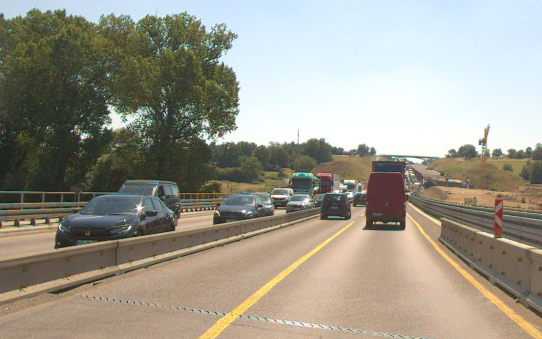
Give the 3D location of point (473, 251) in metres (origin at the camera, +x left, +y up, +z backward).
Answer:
(-4.74, -1.84, -18.13)

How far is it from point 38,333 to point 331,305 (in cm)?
416

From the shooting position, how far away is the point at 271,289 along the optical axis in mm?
12872

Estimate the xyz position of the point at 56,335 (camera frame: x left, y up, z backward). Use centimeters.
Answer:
(219, -163, -835)

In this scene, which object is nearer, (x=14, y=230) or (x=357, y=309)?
(x=357, y=309)

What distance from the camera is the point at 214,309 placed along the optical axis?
1053cm

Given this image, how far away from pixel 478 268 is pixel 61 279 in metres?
8.56

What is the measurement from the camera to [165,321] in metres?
9.33

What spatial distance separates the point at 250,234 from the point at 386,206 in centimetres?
1090

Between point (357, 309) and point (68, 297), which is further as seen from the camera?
point (68, 297)

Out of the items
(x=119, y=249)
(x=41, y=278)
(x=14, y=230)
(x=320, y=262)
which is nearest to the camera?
(x=41, y=278)

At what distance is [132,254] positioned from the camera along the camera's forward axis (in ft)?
50.8

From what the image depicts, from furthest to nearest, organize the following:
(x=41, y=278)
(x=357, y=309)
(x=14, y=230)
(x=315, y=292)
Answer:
(x=14, y=230) → (x=315, y=292) → (x=41, y=278) → (x=357, y=309)

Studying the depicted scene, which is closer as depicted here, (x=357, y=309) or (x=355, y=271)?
(x=357, y=309)

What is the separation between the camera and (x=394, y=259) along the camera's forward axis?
19.3 meters

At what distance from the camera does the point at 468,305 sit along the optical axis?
36.4 feet

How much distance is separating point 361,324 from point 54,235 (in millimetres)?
19896

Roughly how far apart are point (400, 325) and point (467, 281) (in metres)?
5.55

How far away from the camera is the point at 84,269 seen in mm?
13091

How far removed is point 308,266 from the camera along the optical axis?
16927 mm

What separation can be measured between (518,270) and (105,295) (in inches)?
254

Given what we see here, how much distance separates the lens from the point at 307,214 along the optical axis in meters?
47.8

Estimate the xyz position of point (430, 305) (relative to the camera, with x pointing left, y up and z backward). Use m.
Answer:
(-2.27, -1.85, -11.11)
